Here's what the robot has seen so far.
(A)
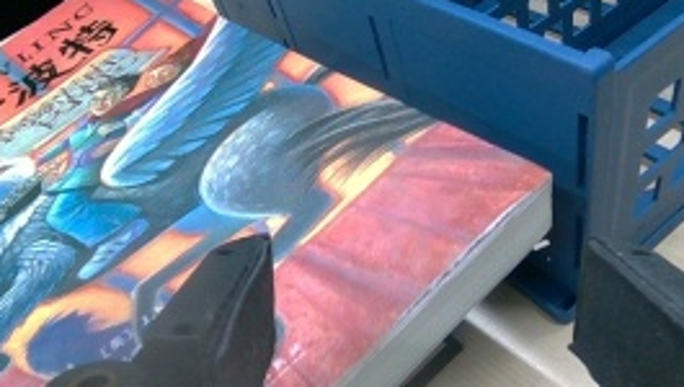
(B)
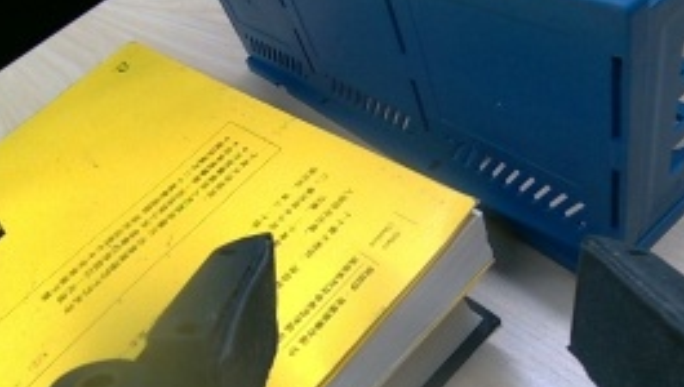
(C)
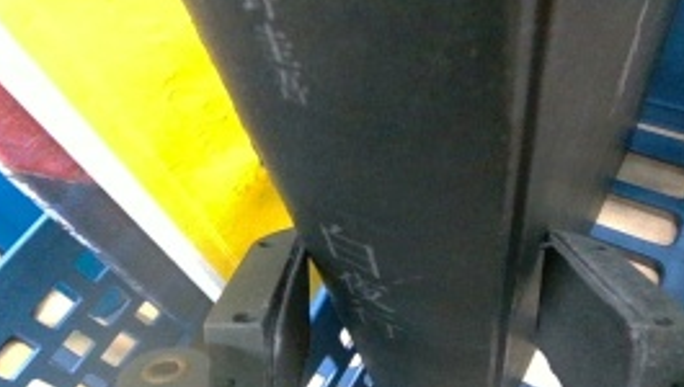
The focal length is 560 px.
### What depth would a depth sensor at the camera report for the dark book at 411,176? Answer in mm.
60 mm

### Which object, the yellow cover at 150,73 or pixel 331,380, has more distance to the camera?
pixel 331,380

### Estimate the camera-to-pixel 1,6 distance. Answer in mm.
94 mm

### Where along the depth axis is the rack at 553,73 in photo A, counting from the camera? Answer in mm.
127 mm

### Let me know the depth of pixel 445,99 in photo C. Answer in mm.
51 mm

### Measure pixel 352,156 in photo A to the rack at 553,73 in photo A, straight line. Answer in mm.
54 mm

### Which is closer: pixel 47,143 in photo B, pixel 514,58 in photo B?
pixel 514,58 in photo B

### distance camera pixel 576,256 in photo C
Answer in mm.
85 mm

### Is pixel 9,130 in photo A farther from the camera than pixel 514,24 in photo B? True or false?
true

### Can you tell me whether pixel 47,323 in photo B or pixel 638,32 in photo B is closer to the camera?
pixel 638,32 in photo B

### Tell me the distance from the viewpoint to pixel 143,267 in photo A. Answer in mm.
149 mm

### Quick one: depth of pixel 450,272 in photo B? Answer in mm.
139 mm

